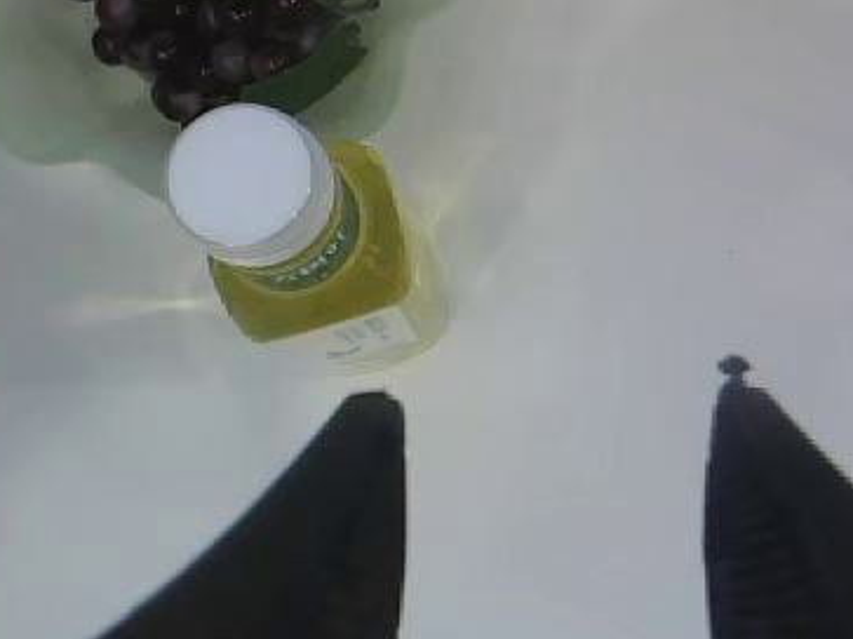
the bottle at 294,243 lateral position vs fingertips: left by 66 millimeters
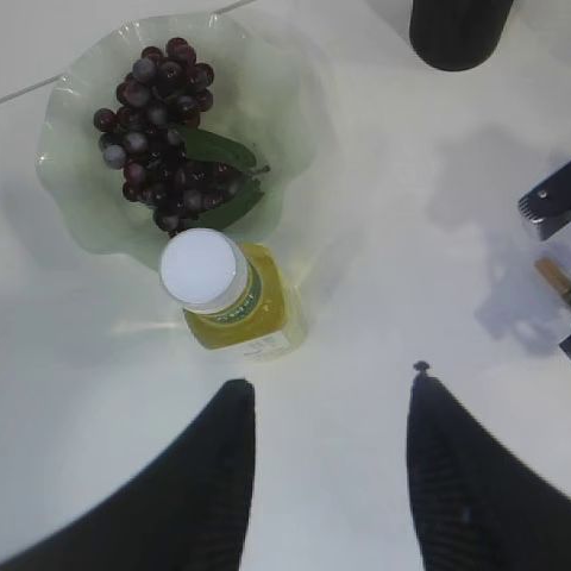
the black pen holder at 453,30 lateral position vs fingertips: right by 101 millimeters
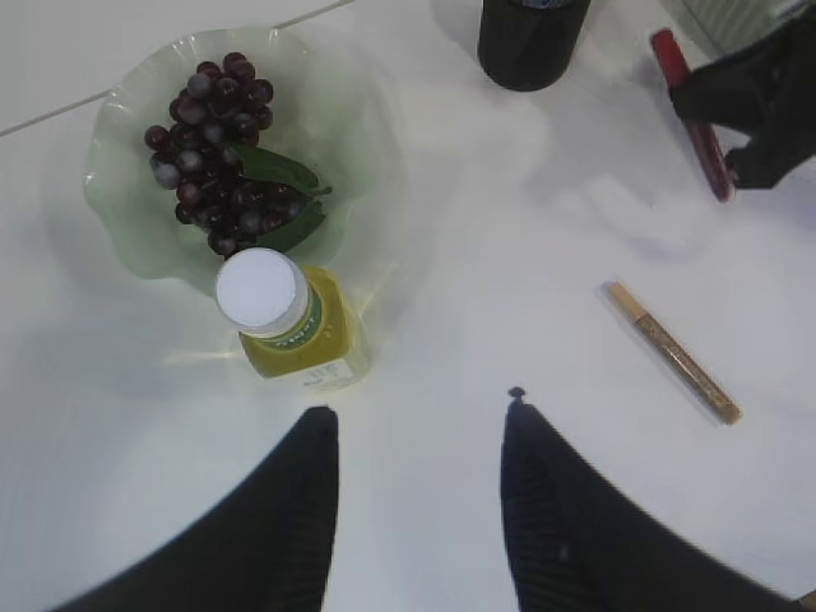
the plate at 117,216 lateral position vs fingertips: left by 220 millimeters
